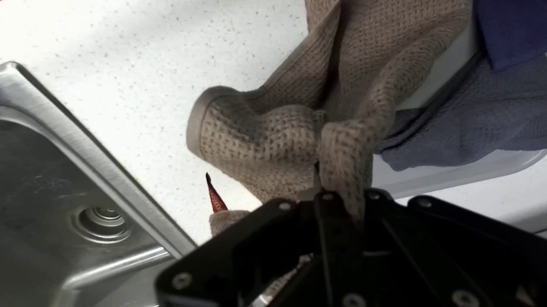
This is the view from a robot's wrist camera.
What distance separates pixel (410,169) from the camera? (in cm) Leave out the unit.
43.5
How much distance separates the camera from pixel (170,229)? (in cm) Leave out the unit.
46.1
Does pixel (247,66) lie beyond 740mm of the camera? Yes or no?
no
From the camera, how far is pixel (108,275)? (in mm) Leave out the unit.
694
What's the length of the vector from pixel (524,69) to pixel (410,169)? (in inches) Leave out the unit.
6.9
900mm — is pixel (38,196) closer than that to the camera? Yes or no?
yes
